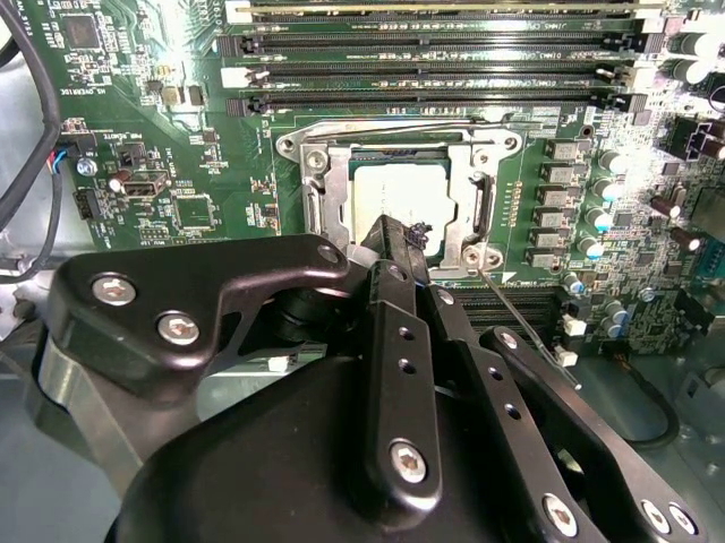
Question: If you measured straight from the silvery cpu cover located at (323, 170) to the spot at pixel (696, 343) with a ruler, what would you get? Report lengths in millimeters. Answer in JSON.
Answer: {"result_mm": 211}

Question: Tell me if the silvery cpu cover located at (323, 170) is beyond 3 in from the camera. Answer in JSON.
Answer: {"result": true}

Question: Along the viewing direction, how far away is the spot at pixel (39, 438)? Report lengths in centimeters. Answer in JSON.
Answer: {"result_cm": 21}

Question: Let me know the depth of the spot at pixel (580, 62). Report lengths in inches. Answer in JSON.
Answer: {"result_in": 7}

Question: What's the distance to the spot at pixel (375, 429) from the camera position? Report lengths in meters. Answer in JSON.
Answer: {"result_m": 0.07}

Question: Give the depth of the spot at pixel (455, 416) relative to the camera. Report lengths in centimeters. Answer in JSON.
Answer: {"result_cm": 9}

